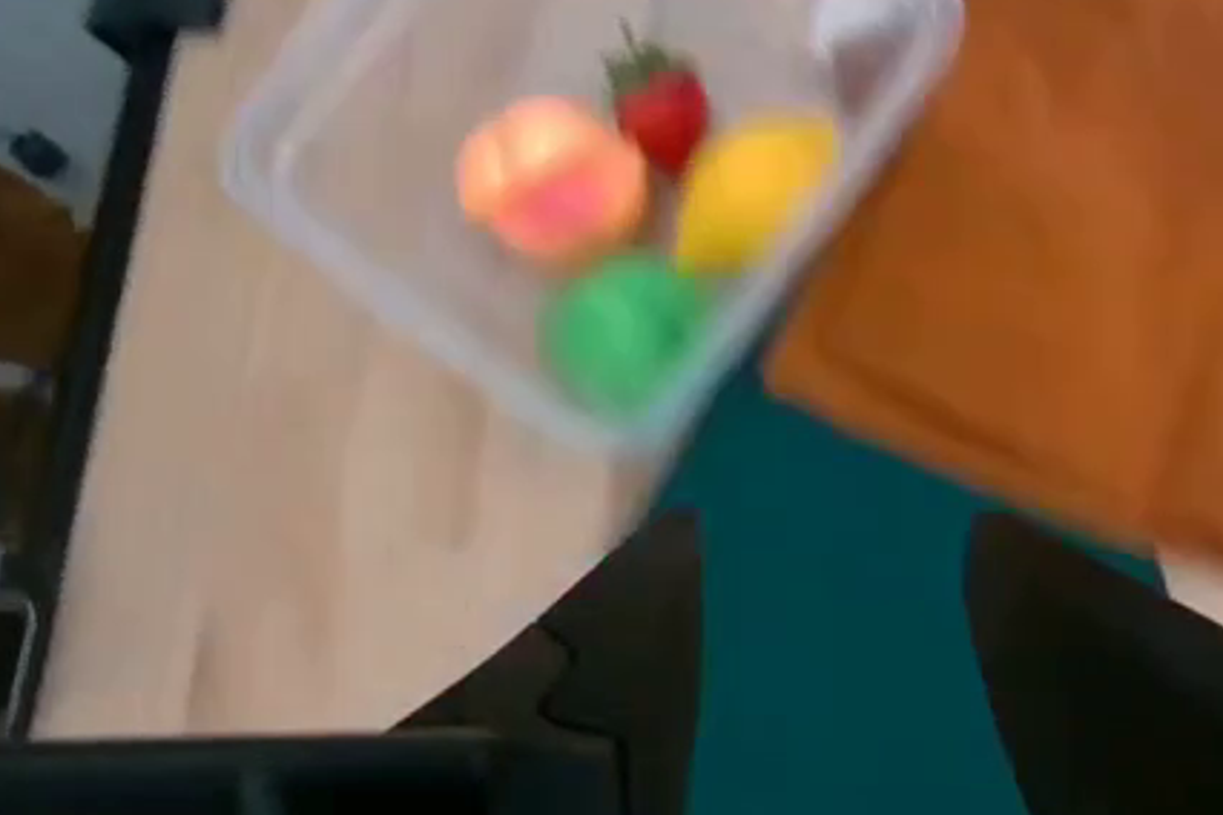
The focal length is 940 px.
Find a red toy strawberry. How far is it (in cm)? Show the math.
Location: (661, 99)
Endpoints: (630, 136), (677, 57)
Apparent size = √((677 - 630)² + (136 - 57)²) = 92 px
Physical size ≈ 3.1 cm
Distance from the camera = focal length × physical size / apparent size = 940 × 3.1 / 92 = 31.7 cm
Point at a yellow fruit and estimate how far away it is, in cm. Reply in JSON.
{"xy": [762, 165], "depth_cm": 27.6}
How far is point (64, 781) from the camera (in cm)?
3.5
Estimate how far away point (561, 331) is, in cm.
27.2
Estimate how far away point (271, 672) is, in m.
0.302
